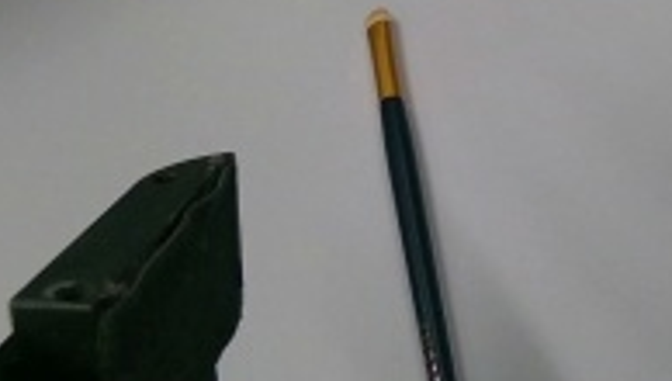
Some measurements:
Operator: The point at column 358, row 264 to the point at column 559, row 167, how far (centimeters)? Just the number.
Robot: 5.8
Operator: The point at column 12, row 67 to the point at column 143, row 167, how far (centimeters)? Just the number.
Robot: 9.1
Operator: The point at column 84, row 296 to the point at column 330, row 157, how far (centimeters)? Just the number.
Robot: 14.9
